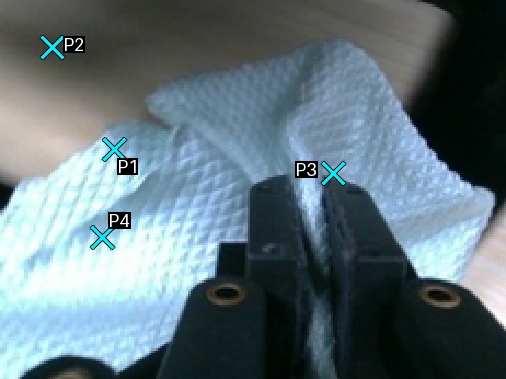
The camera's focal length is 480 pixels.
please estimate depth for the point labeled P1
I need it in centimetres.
Roughly 11.0 cm from the viewpoint.
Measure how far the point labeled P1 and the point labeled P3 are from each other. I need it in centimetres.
My estimate is 5.0 cm.
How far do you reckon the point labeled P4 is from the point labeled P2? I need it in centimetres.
Close to 11.8 cm.
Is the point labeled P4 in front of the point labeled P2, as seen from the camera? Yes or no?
yes
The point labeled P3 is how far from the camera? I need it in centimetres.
Somewhere near 10.4 cm.
